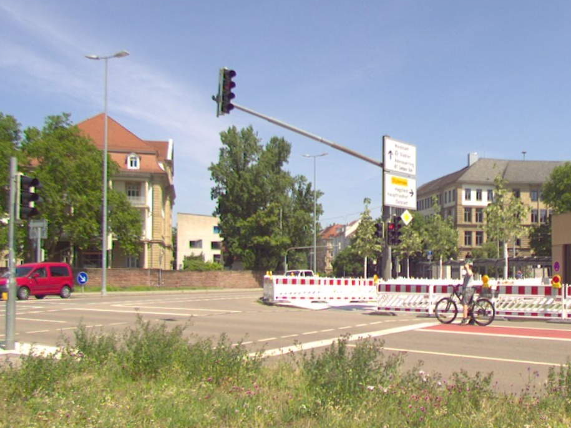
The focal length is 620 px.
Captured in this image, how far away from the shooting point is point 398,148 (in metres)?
22.6

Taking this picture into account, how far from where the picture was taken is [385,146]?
22.1 meters

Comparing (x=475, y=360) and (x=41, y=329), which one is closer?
(x=475, y=360)

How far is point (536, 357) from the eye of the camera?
395 inches

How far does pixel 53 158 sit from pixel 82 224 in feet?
23.5

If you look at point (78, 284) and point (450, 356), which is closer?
point (450, 356)

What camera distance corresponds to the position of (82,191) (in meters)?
72.1

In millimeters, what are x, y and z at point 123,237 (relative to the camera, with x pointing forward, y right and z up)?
(76863, -18517, -2821)

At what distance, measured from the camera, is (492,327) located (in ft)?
49.6

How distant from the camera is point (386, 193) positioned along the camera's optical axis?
21.8 m

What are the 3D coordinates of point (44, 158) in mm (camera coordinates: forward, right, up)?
(74022, -25950, 5802)

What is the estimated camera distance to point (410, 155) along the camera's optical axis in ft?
75.8

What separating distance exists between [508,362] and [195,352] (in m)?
4.93

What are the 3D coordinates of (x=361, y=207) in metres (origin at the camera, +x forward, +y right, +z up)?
(38.21, 4.78, 0.38)

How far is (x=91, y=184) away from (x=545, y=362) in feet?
242

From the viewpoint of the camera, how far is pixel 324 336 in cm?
1377

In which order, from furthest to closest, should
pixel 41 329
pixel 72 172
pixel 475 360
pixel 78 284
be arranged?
1. pixel 72 172
2. pixel 78 284
3. pixel 41 329
4. pixel 475 360

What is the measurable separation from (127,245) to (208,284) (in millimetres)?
10270

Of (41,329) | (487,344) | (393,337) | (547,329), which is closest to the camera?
(487,344)

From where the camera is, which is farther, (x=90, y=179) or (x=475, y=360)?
(x=90, y=179)

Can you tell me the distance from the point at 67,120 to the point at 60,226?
11.5 metres

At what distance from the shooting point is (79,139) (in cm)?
7595

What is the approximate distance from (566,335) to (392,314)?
25.7ft
